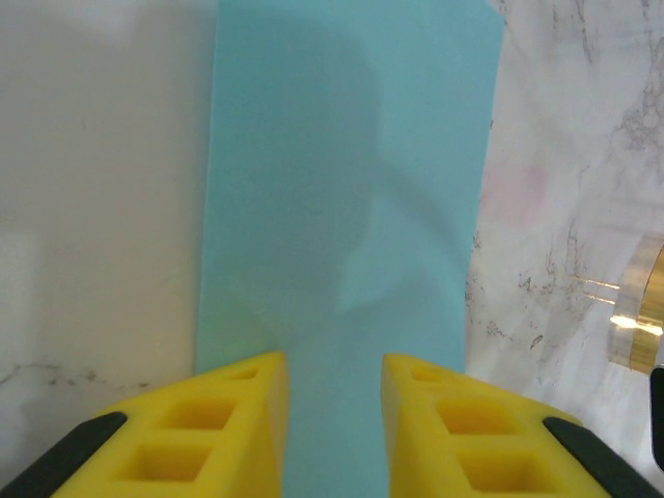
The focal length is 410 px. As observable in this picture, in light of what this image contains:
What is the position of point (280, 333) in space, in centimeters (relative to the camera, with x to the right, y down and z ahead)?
(-1.1, 1.9, 9.1)

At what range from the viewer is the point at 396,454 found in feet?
0.25

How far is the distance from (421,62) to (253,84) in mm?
51

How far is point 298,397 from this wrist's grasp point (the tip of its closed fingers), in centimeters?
1.2

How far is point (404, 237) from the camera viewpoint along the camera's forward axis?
0.375 feet

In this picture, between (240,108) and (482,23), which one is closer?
(240,108)

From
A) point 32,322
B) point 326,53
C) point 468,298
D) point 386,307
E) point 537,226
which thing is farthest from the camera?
point 537,226

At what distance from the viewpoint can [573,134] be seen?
0.18 meters

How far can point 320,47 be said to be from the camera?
0.271ft

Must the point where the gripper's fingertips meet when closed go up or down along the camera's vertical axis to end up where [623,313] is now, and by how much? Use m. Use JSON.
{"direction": "down", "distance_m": 0.026}

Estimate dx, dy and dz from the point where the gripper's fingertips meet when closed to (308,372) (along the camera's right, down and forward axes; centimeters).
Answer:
(-0.6, 0.1, 0.5)

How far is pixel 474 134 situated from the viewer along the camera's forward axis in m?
0.13

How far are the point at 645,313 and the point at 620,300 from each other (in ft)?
0.31

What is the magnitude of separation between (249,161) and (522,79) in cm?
11.2

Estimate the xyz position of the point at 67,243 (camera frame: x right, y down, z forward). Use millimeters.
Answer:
(-39, -1, 60)

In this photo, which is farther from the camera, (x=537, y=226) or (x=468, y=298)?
(x=537, y=226)

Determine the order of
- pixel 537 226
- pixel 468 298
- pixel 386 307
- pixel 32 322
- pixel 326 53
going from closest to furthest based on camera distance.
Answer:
pixel 32 322
pixel 326 53
pixel 386 307
pixel 468 298
pixel 537 226

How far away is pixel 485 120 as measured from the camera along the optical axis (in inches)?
5.12

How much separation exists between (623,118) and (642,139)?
56 millimetres

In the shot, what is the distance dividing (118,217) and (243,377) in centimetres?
3.7

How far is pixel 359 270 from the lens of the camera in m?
0.10

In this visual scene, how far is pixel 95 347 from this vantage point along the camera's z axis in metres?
0.07

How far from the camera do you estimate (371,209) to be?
0.10 metres

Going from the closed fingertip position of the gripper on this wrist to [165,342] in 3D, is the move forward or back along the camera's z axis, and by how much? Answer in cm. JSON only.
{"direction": "back", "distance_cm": 2.2}

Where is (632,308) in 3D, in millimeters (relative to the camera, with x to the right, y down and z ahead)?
(271, 55, 360)

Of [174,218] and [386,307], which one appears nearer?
[174,218]
